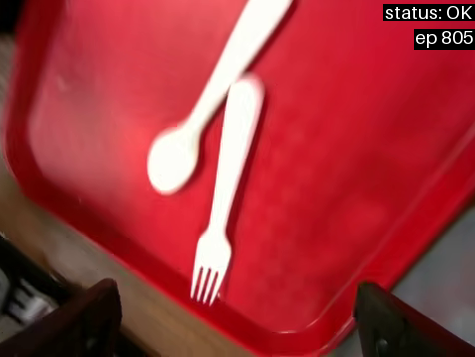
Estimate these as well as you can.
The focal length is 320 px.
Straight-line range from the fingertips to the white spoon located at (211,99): 6 inches.
